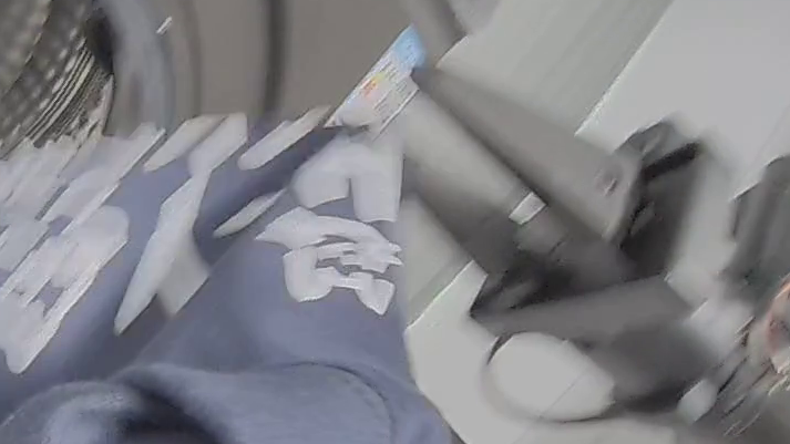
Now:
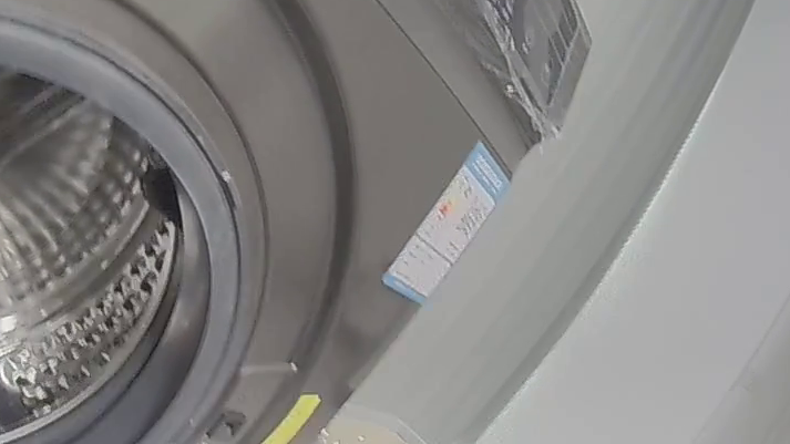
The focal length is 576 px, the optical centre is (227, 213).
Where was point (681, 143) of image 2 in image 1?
[610, 83]
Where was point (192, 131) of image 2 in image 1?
out of view
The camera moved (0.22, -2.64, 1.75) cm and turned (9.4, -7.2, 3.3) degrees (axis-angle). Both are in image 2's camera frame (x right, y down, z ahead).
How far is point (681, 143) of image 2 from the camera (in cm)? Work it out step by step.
Same point in image 1: (610, 83)
Lens distortion: too large to triangulate
Estimated depth ~ 202.5 cm
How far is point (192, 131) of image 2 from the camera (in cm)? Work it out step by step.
Same point in image 1: out of view, so can't triangulate
Estimated depth ~ 25.3 cm
